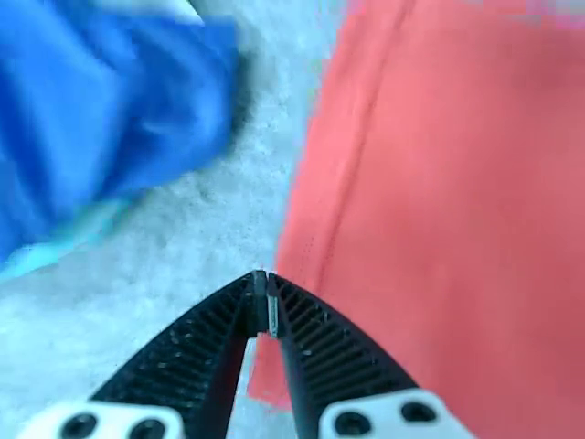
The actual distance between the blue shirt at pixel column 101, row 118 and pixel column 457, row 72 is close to 11.4 centimetres.
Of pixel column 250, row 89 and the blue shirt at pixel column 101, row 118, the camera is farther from pixel column 250, row 89.
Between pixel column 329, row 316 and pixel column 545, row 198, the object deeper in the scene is pixel column 545, row 198.
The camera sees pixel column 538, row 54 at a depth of 14.1 centimetres.
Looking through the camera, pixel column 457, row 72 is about 14.2 centimetres away.
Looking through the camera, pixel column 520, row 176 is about 14.5 centimetres away.
